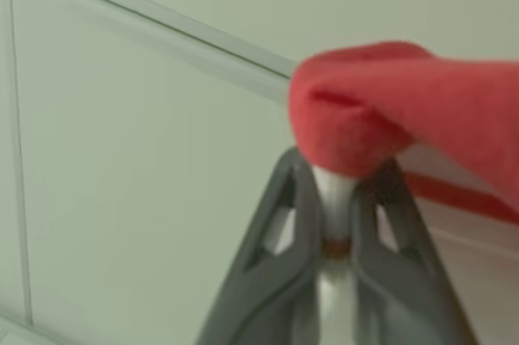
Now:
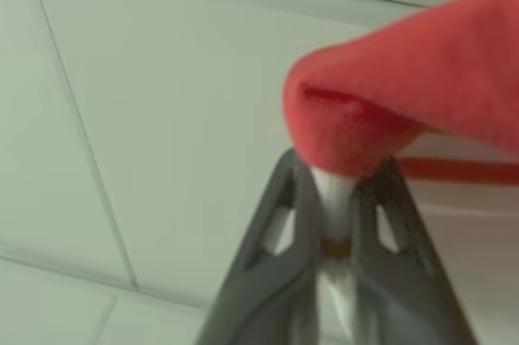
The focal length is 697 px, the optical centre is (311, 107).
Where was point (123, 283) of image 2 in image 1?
[18, 317]
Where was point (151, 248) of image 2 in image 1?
[57, 288]
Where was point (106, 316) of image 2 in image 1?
out of view
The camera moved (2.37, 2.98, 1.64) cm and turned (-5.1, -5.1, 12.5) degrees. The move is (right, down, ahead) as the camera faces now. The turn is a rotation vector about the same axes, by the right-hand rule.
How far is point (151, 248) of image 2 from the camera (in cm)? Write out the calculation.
Same point in image 1: (57, 288)
Lens distortion: small
Corrected for the turn = (57, 288) rotated by (5.1, 5.1, -12.5) degrees = (165, 261)
Parallax in x = 165 − 151 = 14 px
Pixels from centre = 165 − 311 = -146 px
Depth = (focal length × move right − pixels from centre × move ahead) ÷ parallax = (697 × 2.37 − (-146) × 1.64) ÷ 14 = (1651.89 − (-239.44)) ÷ 14 = 1891.33 ÷ 14 = 135.1 cm
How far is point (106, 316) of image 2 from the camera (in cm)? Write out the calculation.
Same point in image 1: out of view, so can't triangulate
Estimated depth ≈ 146.0 cm
